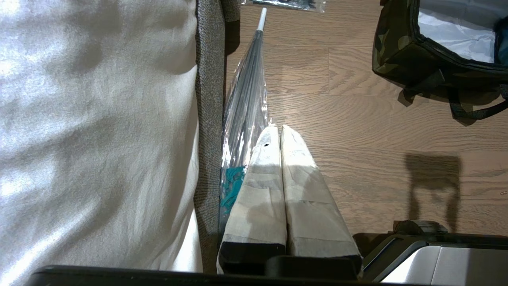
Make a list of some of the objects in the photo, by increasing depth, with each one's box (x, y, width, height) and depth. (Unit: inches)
1. bed with white sheet: [0, 0, 236, 286], 5.6 in
2. camouflage bag: [372, 0, 136, 120], 19.3 in
3. umbrella in plastic wrap: [219, 8, 50, 233], 24.2 in

